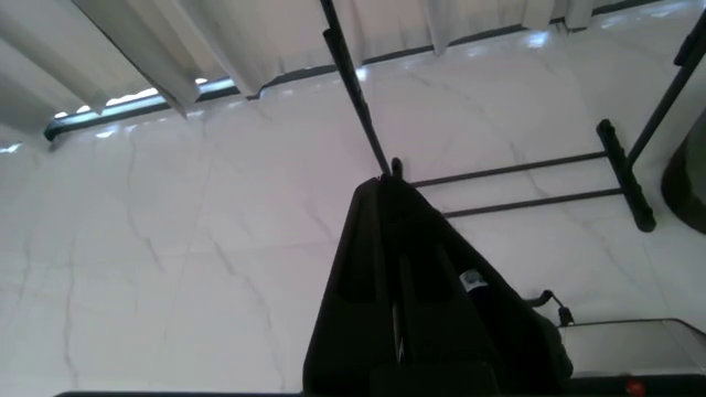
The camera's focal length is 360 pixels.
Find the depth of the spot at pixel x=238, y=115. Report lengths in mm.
1829 mm.
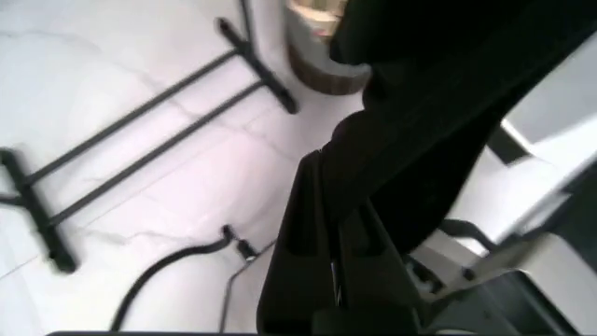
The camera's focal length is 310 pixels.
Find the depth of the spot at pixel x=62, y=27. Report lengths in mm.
982 mm.
